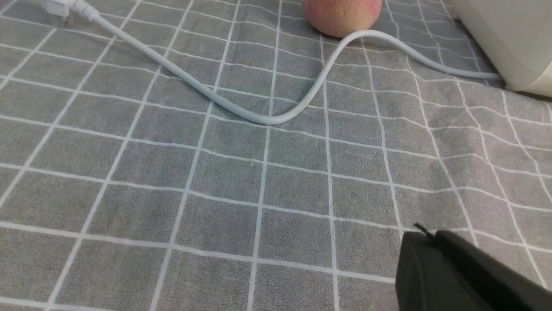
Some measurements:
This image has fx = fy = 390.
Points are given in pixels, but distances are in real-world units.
straight-line distance the point at (132, 82) to the point at (525, 214):
31 cm
straight-line distance the point at (70, 138) to the point at (467, 224):
26 cm
straight-line distance the point at (449, 165) to the point at (519, 296):
25 cm
more distant: the point at (449, 165) or the point at (467, 224):
the point at (449, 165)
the point at (519, 296) depth from viewpoint:
8 cm
